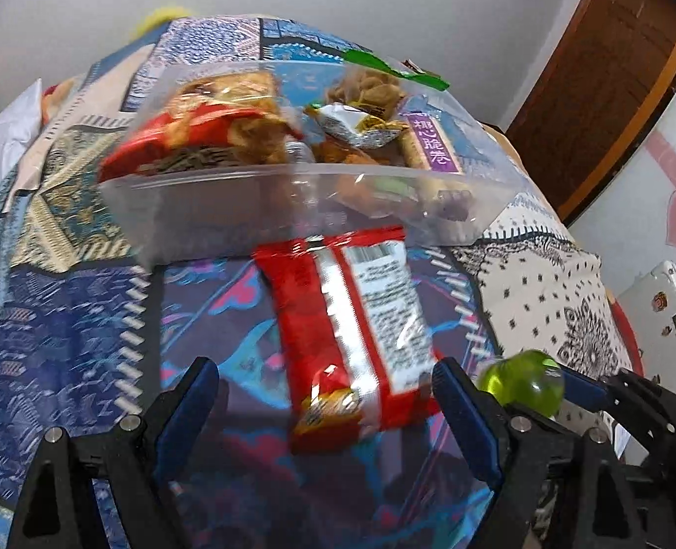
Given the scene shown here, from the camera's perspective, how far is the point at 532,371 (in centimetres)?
12.1

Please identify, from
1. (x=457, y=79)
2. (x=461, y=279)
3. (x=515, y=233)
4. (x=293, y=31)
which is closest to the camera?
(x=461, y=279)

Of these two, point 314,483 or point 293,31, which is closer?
point 314,483

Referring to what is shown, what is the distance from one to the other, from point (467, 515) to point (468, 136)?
26.6 cm

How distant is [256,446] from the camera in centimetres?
11.8

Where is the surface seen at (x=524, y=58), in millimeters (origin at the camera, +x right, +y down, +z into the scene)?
(1230, -1401, 1308)

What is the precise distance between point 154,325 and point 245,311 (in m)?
0.054

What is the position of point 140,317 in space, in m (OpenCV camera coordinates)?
(-0.111, 0.024, 0.144)

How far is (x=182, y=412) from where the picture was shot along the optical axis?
0.245 ft

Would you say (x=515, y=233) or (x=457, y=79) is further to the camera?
(x=457, y=79)

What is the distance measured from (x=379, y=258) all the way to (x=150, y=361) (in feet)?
0.439

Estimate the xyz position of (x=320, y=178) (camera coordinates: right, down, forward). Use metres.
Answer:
(-0.008, -0.045, 0.138)

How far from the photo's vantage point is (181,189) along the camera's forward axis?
122 mm

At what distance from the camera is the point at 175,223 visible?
0.140 meters

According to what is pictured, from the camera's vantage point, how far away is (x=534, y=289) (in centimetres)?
20.4

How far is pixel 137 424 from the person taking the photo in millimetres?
62

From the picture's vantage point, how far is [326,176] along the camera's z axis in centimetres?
13.8

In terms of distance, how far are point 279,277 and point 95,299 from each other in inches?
4.75

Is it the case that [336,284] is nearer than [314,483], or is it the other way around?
[314,483]

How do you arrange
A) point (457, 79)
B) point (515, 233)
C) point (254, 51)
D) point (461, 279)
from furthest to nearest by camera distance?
point (457, 79) > point (254, 51) > point (515, 233) > point (461, 279)

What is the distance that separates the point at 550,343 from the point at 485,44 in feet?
6.061

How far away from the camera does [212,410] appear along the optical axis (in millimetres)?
124

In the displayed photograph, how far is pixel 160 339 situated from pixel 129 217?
0.218 feet
